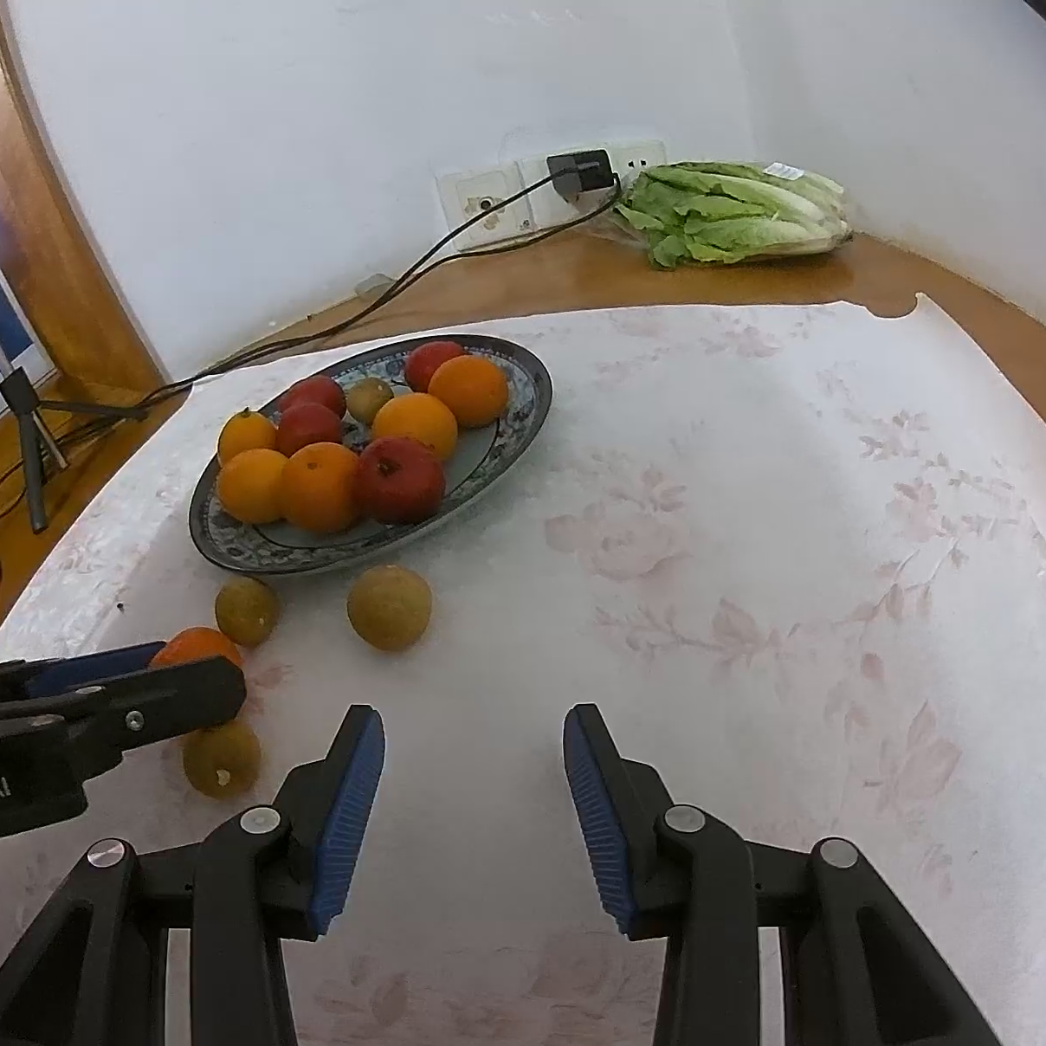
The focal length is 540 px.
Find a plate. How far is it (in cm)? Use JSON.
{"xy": [247, 549], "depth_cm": 20.6}
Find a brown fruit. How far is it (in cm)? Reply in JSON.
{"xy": [222, 759], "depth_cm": 13.7}
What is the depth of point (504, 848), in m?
0.12
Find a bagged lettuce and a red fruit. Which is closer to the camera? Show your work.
Bagged lettuce: pixel (694, 213), depth ≈ 32.4 cm
Red fruit: pixel (400, 482), depth ≈ 17.0 cm
Compare the depths: 17.0 < 32.4
Closer to the camera: red fruit
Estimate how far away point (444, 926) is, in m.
0.11
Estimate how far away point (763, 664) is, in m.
0.13
